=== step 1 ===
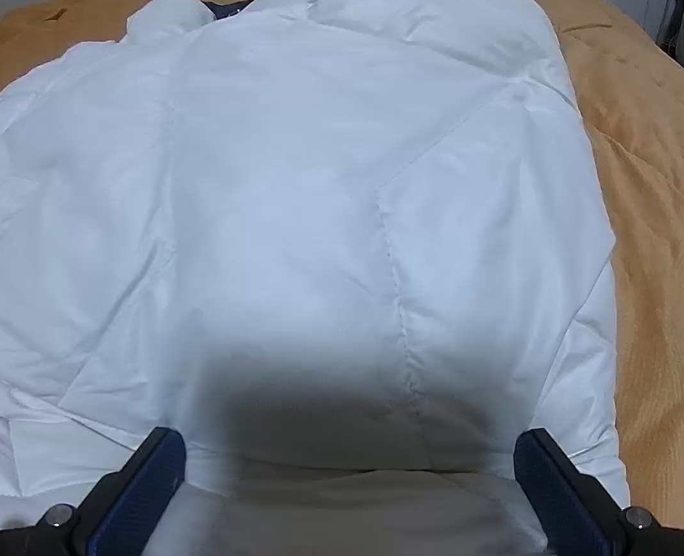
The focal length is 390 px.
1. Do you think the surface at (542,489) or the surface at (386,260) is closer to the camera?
The surface at (542,489).
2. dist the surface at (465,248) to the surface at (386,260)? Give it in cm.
2.5 cm.
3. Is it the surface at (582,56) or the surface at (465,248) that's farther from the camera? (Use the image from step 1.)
The surface at (582,56).
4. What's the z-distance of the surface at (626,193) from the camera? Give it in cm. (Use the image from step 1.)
17.1 cm.
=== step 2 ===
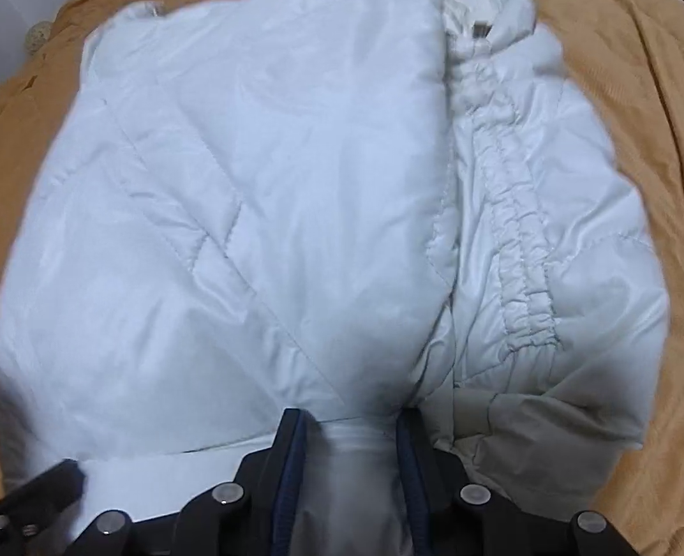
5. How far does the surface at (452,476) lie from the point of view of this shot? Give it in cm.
7.7 cm.
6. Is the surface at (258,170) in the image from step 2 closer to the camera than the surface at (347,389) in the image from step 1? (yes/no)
No.
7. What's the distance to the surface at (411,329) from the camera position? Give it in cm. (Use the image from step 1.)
11.3 cm.
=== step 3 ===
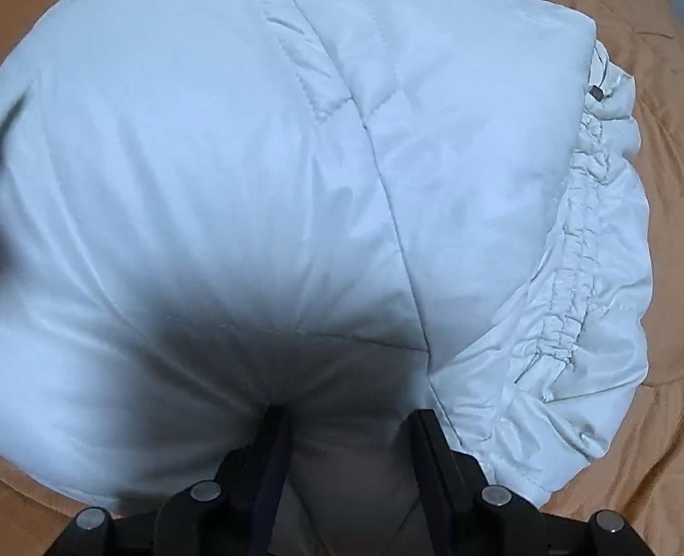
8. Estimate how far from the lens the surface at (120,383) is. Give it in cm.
10.0 cm.
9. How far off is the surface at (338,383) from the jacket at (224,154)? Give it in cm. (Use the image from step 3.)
7.0 cm.
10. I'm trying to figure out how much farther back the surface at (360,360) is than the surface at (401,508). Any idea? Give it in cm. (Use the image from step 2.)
2.3 cm.
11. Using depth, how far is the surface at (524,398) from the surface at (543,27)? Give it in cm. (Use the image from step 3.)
14.5 cm.
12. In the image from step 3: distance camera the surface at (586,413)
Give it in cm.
12.9 cm.
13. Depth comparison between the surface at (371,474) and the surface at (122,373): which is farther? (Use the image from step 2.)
The surface at (122,373).
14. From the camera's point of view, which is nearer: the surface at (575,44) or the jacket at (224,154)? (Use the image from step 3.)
The jacket at (224,154).
